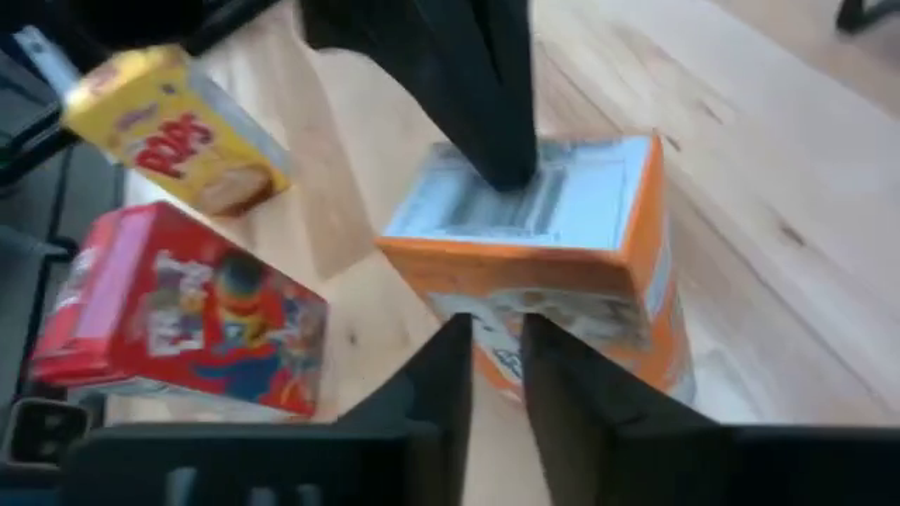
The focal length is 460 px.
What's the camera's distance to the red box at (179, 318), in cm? 19.2 cm
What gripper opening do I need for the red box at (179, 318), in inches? 3.0 in
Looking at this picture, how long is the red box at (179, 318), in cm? 13.0 cm
